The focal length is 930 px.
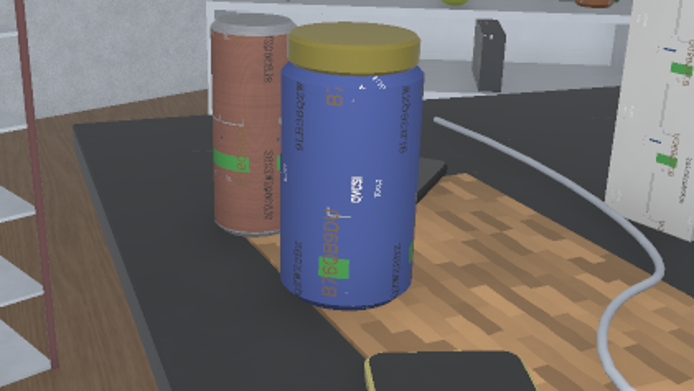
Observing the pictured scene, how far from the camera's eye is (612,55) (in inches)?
73.00

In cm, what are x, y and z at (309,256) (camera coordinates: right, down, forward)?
(-2.0, 3.2, 49.3)

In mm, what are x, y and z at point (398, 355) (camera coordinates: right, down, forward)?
(24, 76, 445)

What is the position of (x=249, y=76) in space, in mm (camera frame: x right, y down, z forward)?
(-58, -70, 555)

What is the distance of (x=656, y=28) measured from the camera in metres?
0.606

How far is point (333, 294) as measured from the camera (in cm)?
49.5

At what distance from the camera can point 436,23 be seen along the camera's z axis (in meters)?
1.846

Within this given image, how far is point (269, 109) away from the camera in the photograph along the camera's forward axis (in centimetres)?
56.4

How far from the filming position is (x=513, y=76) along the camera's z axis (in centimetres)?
174.9

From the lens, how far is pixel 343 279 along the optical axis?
1.612ft

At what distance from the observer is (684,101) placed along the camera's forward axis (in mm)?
600

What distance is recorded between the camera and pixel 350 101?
45.8 centimetres
